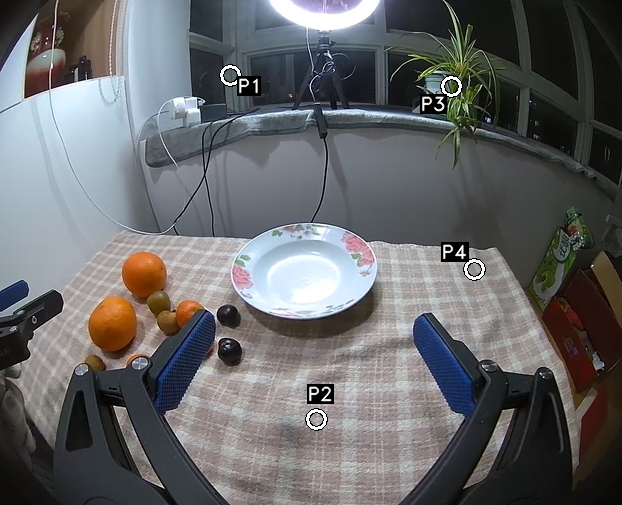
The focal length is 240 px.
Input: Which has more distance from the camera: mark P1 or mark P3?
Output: mark P1
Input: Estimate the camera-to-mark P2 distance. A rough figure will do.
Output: 16cm
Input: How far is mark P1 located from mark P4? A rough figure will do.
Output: 125cm
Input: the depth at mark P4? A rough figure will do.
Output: 31cm
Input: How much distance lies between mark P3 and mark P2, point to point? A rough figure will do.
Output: 48cm
